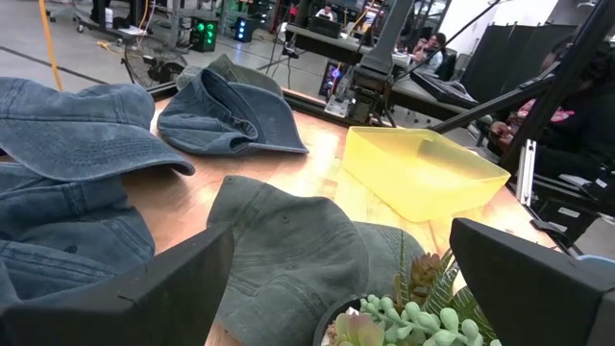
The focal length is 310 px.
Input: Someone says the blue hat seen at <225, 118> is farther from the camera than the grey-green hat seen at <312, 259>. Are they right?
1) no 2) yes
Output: 2)
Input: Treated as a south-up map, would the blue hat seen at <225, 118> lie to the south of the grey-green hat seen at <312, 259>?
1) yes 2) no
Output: 1)
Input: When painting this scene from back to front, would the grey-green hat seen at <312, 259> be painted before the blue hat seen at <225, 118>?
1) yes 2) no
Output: 2)
